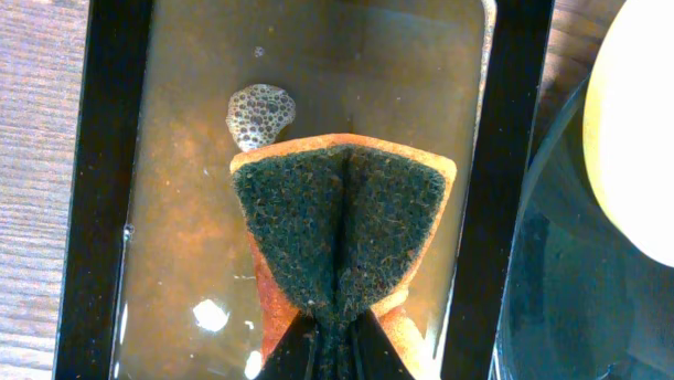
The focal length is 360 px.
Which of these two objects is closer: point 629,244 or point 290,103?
point 290,103

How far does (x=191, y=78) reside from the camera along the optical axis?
0.174 m

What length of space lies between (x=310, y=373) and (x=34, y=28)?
20.2 cm

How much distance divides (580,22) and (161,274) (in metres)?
0.270

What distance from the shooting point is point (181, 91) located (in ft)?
0.568

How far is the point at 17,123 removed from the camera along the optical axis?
16.7cm

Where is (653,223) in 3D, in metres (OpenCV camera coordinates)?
(0.182, 0.019, 0.205)

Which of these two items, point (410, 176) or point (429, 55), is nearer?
point (410, 176)

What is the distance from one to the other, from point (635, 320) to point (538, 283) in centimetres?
7.4

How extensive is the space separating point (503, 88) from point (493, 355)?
0.131m

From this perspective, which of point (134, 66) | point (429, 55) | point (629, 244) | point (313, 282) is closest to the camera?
point (313, 282)

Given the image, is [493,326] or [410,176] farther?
[493,326]

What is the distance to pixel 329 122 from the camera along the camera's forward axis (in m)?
0.186

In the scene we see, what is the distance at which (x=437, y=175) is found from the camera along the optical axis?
87 millimetres

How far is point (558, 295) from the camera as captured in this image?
0.213 m

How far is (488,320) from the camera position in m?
0.174

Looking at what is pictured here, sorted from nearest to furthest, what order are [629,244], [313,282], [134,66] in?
[313,282] → [134,66] → [629,244]

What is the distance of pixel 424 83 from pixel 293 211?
0.136 metres

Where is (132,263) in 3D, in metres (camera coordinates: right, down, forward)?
(-0.101, 0.036, 0.175)

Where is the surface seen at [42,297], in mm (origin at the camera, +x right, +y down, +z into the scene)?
(-146, 53, 173)

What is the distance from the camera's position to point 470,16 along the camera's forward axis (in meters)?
0.193

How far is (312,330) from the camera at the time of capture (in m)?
0.076

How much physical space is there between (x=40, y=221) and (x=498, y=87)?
0.239 meters
